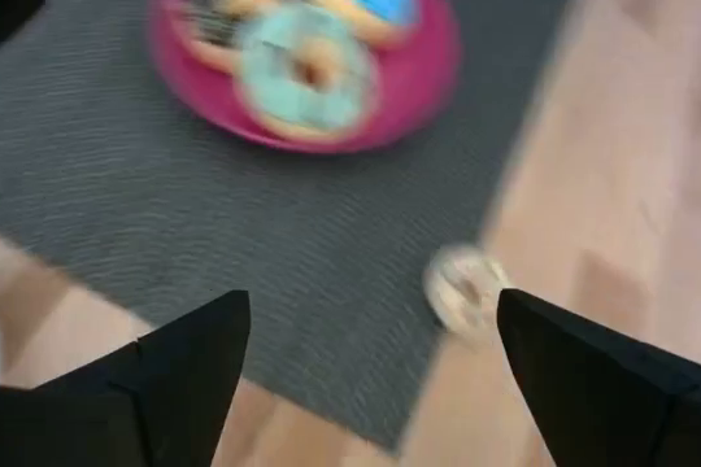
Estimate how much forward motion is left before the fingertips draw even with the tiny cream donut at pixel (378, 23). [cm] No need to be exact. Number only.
20
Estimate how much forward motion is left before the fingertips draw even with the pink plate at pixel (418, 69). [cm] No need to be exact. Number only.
22
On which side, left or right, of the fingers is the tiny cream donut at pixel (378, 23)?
right
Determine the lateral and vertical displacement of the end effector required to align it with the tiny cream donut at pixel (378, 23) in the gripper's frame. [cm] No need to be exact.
1 to the right, 9 up
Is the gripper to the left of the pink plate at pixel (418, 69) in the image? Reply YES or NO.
YES
